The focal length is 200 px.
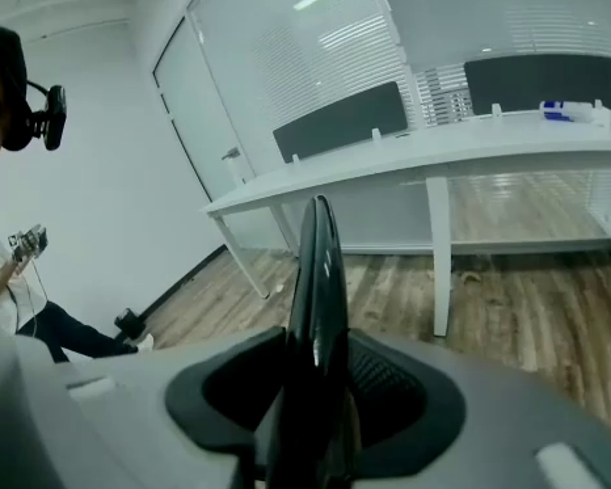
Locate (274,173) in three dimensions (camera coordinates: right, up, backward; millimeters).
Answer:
(-179, 404, -1079)

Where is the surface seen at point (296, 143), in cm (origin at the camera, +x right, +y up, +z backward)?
(-5.6, 62.3, -112.7)

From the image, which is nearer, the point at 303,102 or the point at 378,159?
the point at 378,159

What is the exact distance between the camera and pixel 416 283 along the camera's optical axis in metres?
0.998

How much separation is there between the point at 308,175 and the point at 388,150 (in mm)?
278

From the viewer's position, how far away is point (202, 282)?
2.035 m

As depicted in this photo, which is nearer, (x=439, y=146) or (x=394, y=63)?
(x=439, y=146)

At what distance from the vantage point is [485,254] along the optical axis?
35.42 inches

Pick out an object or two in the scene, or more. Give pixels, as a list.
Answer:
- backrest [316, 328]

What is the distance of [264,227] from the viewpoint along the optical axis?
1.924m

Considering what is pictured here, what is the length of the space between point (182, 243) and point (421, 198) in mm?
2391

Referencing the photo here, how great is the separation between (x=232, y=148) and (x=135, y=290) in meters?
1.781

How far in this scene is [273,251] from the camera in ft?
6.686

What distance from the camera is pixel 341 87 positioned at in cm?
81.5

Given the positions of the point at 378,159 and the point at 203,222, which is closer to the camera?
the point at 378,159

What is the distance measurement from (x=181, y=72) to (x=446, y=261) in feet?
7.923

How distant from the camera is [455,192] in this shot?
85.5 centimetres

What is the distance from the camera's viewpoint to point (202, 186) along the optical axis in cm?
216.1
